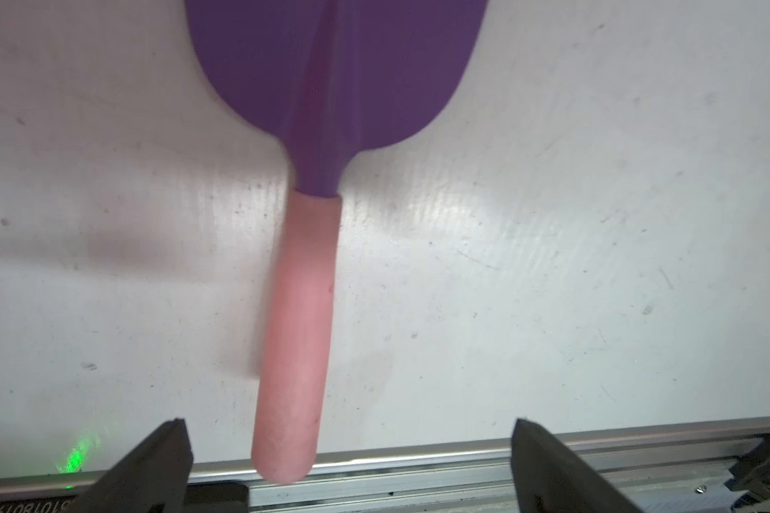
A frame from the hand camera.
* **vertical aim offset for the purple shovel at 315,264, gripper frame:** 3.6 centimetres up.
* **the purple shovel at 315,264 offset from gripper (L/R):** 1.0 centimetres to the left.
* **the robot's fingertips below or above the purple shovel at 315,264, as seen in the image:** Below.
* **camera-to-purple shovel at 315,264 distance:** 10.6 centimetres.
